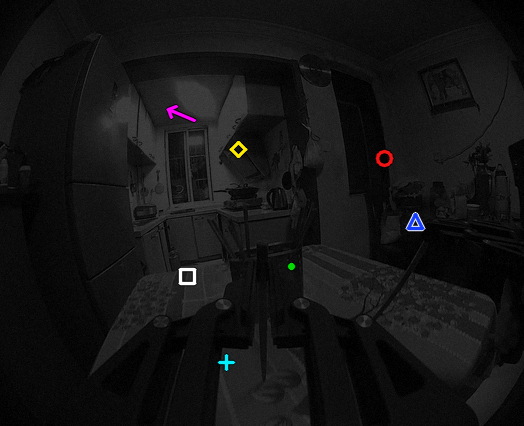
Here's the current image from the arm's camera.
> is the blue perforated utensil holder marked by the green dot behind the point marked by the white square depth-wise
no
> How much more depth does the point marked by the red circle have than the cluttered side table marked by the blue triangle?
about 3.4 feet
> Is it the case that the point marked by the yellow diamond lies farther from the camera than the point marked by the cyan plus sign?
yes
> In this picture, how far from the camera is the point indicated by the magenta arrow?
about 7.9 feet
